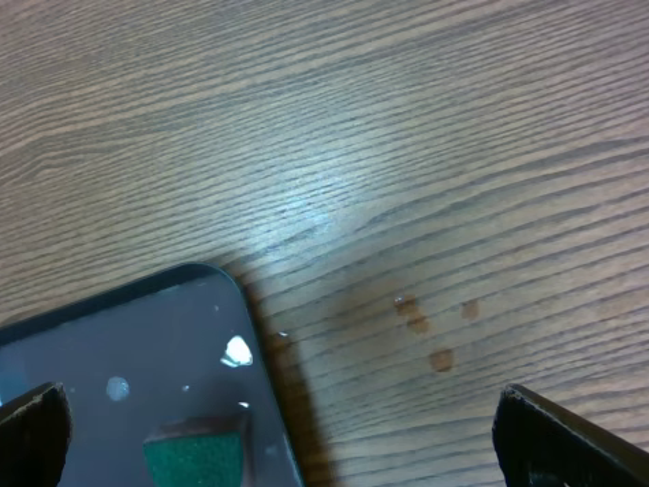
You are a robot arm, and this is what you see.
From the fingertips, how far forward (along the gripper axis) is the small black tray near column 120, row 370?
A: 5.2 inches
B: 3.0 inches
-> A
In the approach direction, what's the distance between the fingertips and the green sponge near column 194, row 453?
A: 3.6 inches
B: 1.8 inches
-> A
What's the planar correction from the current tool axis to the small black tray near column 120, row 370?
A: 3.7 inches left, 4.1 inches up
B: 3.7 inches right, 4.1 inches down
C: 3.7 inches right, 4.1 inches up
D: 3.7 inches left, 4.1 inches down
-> D
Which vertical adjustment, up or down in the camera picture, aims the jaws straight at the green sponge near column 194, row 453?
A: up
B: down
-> B
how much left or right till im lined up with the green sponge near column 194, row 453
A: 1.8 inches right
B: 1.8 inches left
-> B
